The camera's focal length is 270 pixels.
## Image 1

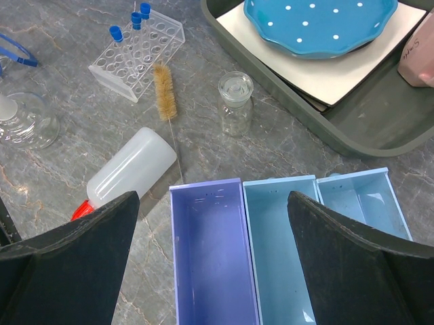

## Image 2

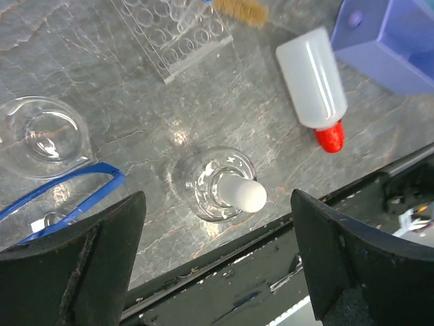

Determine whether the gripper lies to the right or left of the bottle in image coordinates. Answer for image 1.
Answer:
Right.
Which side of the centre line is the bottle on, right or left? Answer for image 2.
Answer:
Right.
